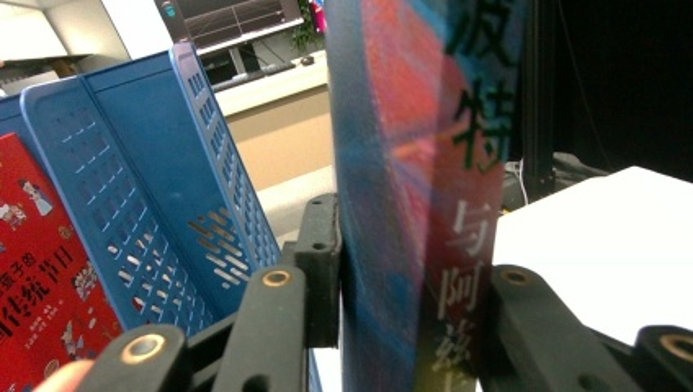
Identify the one closer to the camera: the surface at <355, 120> or the surface at <154, 178>. the surface at <355, 120>
Determine whether the surface at <139, 124> is located at a distance greater than 17 cm from the camera. yes
How far is the surface at <684, 89> from me, looking through this camera (cm)? around 93.2 cm
What depth would a depth sensor at the camera report for the surface at <131, 178> (cm)? around 27.9 cm
Which one is deeper in the image, the surface at <373, 227> or the surface at <221, 97>? the surface at <221, 97>
Distance, the surface at <139, 124> to the surface at <221, 97> (cm)? around 120.8 cm
Not the pixel distance, the real one: how far is the surface at <684, 89> from the surface at <131, 178> (cm)? around 127.7 cm
